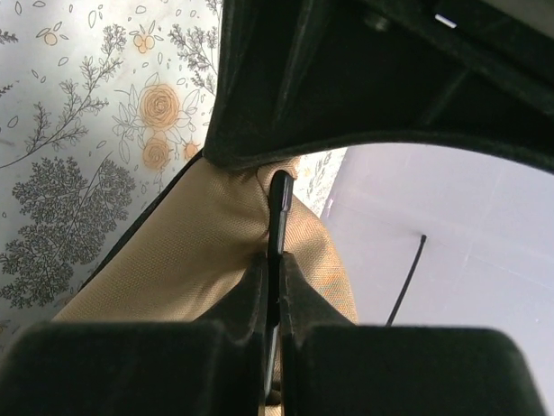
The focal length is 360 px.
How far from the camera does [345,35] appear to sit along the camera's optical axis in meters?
0.089

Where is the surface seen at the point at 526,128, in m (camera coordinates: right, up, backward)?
(0.052, 0.017, -0.073)

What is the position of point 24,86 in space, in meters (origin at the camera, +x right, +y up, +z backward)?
(-0.162, 0.078, -0.226)

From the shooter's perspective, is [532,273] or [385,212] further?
[385,212]

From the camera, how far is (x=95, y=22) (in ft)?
0.808

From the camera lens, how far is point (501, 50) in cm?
6.3

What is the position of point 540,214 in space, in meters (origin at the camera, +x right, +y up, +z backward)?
(0.355, -0.008, -0.470)

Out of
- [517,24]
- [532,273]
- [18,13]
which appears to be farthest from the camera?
[532,273]

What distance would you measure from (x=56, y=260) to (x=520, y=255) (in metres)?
0.544

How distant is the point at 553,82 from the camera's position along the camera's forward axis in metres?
0.062

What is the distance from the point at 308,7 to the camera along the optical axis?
3.26 inches

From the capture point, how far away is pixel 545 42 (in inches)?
2.39

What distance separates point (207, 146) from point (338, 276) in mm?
78

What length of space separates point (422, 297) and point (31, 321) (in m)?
0.488

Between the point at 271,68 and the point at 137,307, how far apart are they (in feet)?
0.312

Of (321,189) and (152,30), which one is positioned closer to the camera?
(152,30)

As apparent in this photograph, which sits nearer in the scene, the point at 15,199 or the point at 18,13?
the point at 18,13

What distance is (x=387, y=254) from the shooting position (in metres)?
0.567

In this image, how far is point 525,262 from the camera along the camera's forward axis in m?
0.471

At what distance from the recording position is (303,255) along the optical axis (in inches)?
5.93

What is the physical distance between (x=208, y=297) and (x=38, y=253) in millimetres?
199

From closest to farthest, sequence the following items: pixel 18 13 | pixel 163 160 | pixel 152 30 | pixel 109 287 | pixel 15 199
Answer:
pixel 109 287 → pixel 18 13 → pixel 15 199 → pixel 152 30 → pixel 163 160
